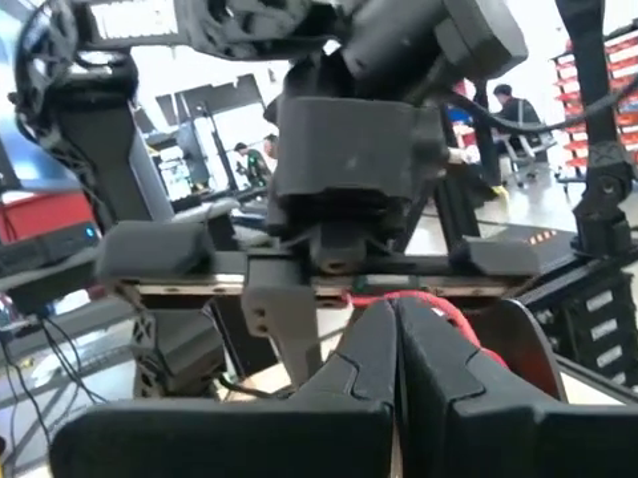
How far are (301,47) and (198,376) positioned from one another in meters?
0.354

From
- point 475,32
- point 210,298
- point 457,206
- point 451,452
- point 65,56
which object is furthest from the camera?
point 457,206

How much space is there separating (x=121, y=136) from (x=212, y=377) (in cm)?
26.0

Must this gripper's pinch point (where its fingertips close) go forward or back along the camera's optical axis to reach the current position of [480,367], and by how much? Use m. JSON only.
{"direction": "back", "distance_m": 0.043}

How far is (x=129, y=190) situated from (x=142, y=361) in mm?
164

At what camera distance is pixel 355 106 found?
0.147 metres

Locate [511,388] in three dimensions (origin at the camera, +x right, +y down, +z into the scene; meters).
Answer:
(0.027, 0.021, 0.058)

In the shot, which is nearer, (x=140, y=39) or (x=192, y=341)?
(x=140, y=39)

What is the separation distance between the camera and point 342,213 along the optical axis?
0.177 meters

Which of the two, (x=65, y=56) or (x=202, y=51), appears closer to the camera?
(x=202, y=51)

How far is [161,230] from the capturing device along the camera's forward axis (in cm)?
18.2

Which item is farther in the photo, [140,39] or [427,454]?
[140,39]

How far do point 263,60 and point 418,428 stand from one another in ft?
0.653

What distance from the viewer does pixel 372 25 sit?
186 millimetres

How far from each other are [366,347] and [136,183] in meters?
0.399

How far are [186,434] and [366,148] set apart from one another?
126 millimetres

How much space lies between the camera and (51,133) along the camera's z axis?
0.375 metres

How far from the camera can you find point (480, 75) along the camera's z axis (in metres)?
0.180

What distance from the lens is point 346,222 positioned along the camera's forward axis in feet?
0.593

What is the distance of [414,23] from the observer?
0.574 feet

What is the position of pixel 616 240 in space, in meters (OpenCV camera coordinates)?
(0.463, 0.003, 0.629)

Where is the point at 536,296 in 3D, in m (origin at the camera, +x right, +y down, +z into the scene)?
(0.300, 0.080, 0.567)

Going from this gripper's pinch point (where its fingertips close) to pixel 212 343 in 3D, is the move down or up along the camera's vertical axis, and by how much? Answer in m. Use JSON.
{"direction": "down", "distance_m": 0.089}

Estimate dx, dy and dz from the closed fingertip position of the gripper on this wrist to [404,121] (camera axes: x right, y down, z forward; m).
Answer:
(0.010, -0.061, 0.039)

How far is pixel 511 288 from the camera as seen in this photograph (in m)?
0.189

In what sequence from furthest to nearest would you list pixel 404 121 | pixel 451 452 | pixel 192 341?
pixel 192 341 → pixel 404 121 → pixel 451 452

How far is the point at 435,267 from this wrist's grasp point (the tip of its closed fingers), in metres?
0.087
